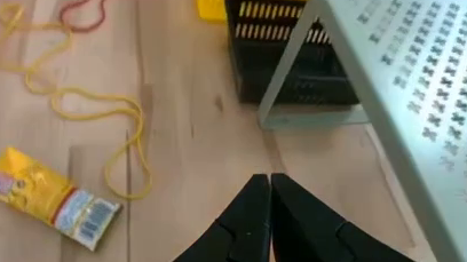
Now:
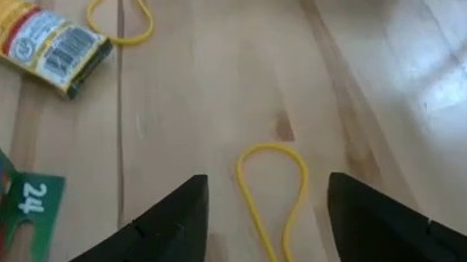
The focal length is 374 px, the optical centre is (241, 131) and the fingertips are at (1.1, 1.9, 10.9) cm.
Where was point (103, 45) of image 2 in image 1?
[117, 210]
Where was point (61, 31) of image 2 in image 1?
[89, 208]
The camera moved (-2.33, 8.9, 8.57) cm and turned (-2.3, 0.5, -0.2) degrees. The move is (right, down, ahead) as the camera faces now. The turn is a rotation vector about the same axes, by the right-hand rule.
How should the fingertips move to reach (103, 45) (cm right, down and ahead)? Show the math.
Same point in image 1: (117, 210)
Lens distortion: small
Corrected for the turn = (117, 210) rotated by (2.3, -0.5, 0.2) degrees = (114, 194)
Shift in y = 194 - 45 = 149 px
Pixels from centre = 194 - 131 = 63 px
Depth = (focal length * move down - pixels from centre * move ahead) / shift = (374 * 8.9 - 63 * 8.57) / 149 = (3328.6 - 539.91) / 149 = 2788.69 / 149 = 18.7 cm
Right of the camera = (x - centre x) * depth / focal length = (103 - 241) * 18.7 / 374 = -6.9 cm
Down from the camera = (y - centre y) * depth / focal length = (45 - 131) * 18.7 / 374 = -4.3 cm
Offset = (right, down, depth) - fingertips = (-6.9, -4.3, 18.7) - (1.1, 1.9, 10.9) = (-8.0, -6.2, 7.8) cm
If I closed now, would that point be between the fingertips? no
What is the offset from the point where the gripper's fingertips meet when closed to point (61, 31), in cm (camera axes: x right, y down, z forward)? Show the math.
Same point in image 1: (89, 208)
Lens distortion: small
Corrected for the turn = (89, 208) rotated by (2.3, -0.5, 0.2) degrees = (86, 192)
Shift in y = 192 - 31 = 161 px
Pixels from centre = 192 - 131 = 61 px
Depth = (focal length * move down - pixels from centre * move ahead) / shift = (374 * 8.9 - 61 * 8.57) / 161 = (3328.6 - 522.77) / 161 = 2805.83 / 161 = 17.4 cm
Right of the camera = (x - centre x) * depth / focal length = (61 - 241) * 17.4 / 374 = -8.4 cm
Down from the camera = (y - centre y) * depth / focal length = (31 - 131) * 17.4 / 374 = -4.7 cm
Offset = (right, down, depth) - fingertips = (-8.4, -4.7, 17.4) - (1.1, 1.9, 10.9) = (-9.5, -6.6, 6.5) cm
If I closed now, would that point be between the fingertips? no
